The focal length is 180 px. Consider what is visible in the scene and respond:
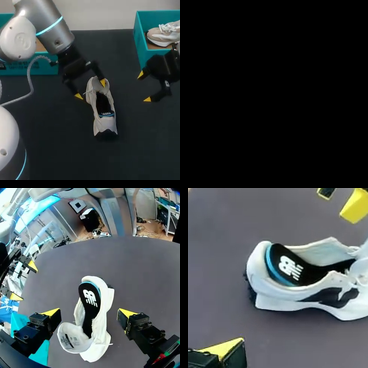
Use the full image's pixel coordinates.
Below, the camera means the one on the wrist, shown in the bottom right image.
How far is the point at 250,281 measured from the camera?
282mm

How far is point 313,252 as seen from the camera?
0.28 m

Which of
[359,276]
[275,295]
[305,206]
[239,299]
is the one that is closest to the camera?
[359,276]

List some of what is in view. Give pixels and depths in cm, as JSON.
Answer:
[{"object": "shoe", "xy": [325, 281], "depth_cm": 23.4}]

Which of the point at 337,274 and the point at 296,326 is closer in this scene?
the point at 337,274

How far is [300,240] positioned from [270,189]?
19.8cm

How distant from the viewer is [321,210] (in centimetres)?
43.8

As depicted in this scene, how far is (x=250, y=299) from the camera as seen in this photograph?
331 mm

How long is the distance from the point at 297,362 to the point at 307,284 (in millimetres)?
134

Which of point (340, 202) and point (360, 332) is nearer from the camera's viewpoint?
point (360, 332)

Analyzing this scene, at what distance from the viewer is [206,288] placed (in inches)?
13.34

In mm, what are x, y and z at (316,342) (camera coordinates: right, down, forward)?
(64, 112, 297)

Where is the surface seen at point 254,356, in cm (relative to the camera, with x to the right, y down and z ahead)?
(-4.4, 13.1, 28.7)

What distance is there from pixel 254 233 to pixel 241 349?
0.33 metres

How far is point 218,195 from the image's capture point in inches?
18.12

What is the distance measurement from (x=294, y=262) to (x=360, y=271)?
0.321 ft

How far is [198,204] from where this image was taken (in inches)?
17.46

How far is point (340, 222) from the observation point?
1.382 feet
